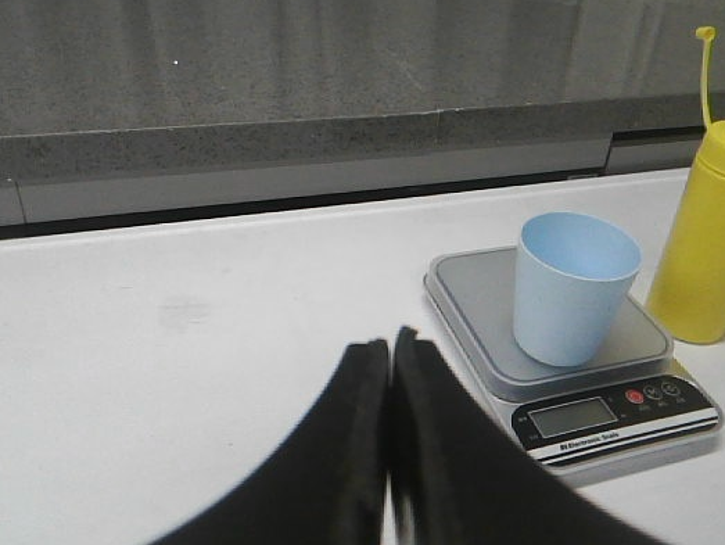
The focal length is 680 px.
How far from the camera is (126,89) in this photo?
25.17 inches

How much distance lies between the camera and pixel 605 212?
691mm

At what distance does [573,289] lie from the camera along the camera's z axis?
1.313ft

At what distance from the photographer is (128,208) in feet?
2.056

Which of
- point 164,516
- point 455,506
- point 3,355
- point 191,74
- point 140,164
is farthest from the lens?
point 191,74

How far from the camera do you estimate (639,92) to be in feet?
2.341

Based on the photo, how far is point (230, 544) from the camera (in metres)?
0.064

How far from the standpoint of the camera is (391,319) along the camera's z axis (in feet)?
1.785

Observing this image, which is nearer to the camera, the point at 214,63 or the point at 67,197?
the point at 67,197

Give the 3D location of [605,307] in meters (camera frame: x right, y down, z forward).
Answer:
(0.147, 0.021, 0.411)

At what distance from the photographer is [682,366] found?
48.3cm

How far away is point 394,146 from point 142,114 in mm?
230

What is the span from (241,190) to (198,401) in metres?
0.243

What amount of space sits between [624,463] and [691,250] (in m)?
0.170

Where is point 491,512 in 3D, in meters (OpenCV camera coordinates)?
(0.013, 0.024, 0.069)

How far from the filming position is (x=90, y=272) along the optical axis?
575 mm

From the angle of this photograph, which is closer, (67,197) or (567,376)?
(567,376)

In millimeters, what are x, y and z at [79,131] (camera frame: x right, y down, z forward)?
(-232, -117, 565)

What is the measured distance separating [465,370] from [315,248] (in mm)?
194

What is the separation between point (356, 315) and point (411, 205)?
18.2 centimetres

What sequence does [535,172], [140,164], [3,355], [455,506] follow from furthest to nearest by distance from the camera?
[535,172] > [140,164] > [3,355] > [455,506]

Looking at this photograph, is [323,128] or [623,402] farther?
[323,128]

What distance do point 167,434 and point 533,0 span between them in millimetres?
860
